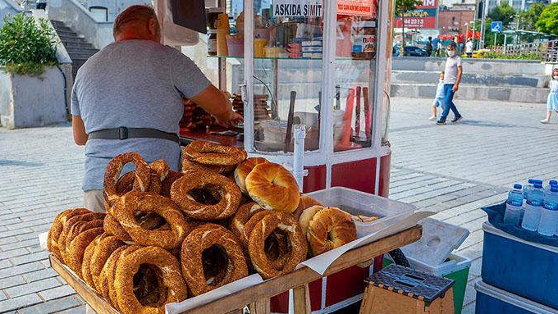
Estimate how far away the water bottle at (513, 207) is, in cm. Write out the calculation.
Endpoints: (516, 183), (512, 224)
Real span ≈ 24.7 cm
Span in the image = √((516 - 512)² + (224 - 183)²) = 41 px
Focal length ≈ 550 px
Depth = focal length · real span / span in the image = 550 · 24.7 / 41 = 331.3 cm
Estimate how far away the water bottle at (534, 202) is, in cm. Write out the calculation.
Endpoints: (535, 179), (530, 231)
Real span ≈ 30.0 cm
Span in the image = √((535 - 530)² + (231 - 179)²) = 52 px
Depth = focal length · real span / span in the image = 550 · 30.0 / 52 = 317.3 cm
